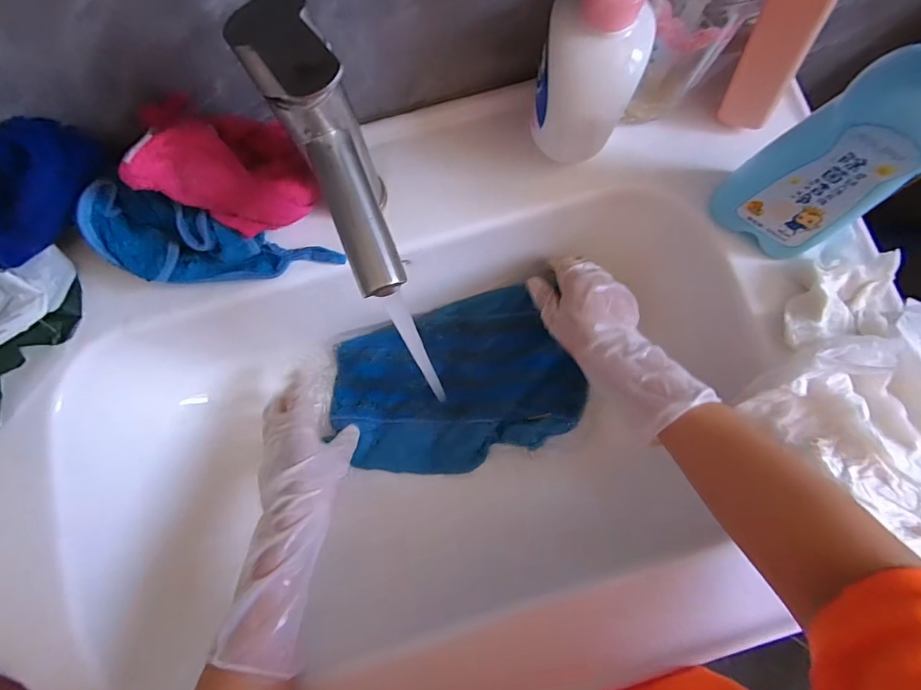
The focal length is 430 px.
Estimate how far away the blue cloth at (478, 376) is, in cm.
47.0
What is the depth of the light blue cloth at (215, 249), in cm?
34.3
